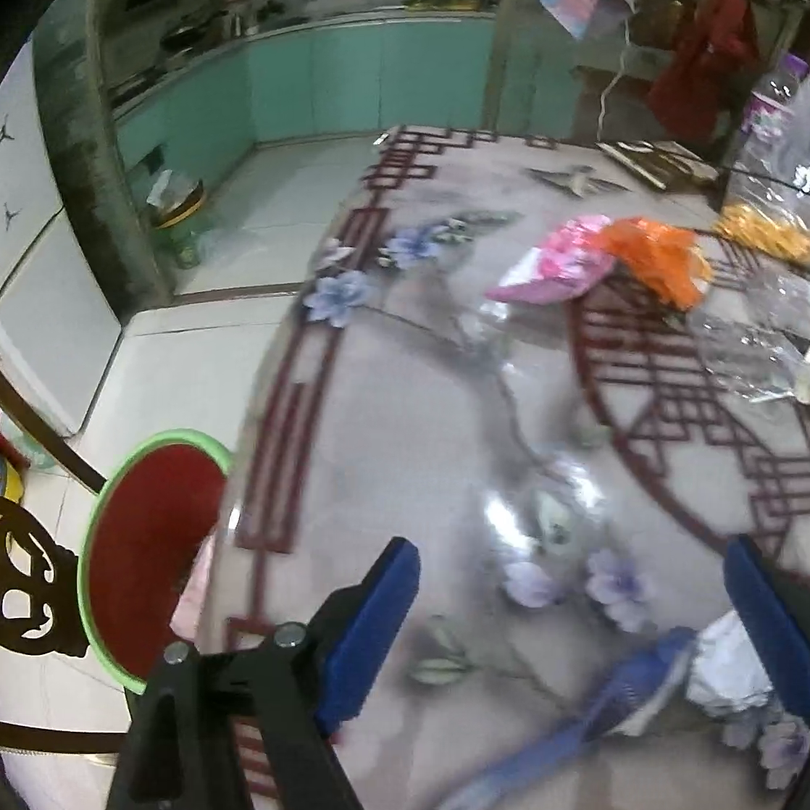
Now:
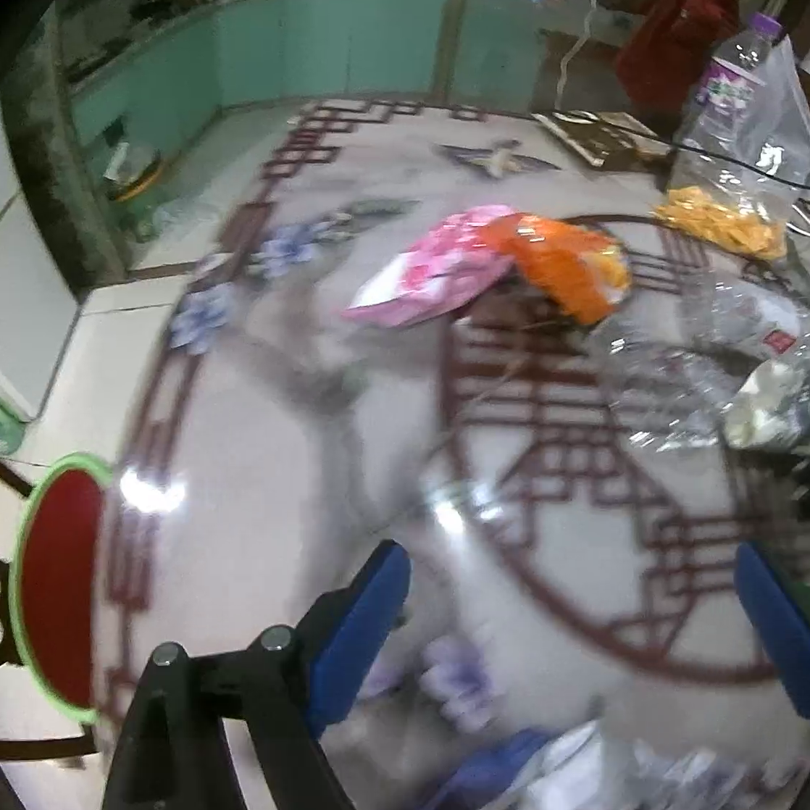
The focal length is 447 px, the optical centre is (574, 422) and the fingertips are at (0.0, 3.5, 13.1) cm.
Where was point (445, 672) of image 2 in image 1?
[605, 581]
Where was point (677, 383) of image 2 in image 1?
[756, 355]
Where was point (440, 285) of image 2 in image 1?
[578, 271]
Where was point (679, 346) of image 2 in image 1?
[752, 328]
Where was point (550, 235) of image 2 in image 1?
[661, 234]
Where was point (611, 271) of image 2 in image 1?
[703, 265]
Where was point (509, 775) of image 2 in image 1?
[661, 673]
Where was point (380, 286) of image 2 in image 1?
[521, 272]
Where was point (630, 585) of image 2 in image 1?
[742, 506]
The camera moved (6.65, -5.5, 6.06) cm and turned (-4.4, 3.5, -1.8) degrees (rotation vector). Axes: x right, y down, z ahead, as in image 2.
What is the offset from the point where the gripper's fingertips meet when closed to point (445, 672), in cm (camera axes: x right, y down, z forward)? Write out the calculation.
In image 1: (605, 581)
Lens distortion: too large to triangulate
Depth ≈ 19.7 cm
Right of the camera ≈ -6.6 cm
Down from the camera ≈ 12.9 cm
Offset = (right, down, depth) - fingertips = (-6.6, 12.9, 19.7) - (0.0, 3.5, 13.1) = (-6.6, 9.4, 6.6) cm
Between the fingers? no
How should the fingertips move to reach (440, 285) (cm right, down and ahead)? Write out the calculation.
In image 1: (578, 271)
Lens distortion: too large to triangulate
Depth ≈ 24.4 cm
Right of the camera ≈ -7.8 cm
Down from the camera ≈ -8.0 cm
Offset = (right, down, depth) - fingertips = (-7.8, -8.0, 24.4) - (0.0, 3.5, 13.1) = (-7.8, -11.5, 11.3) cm
Between the fingers? no
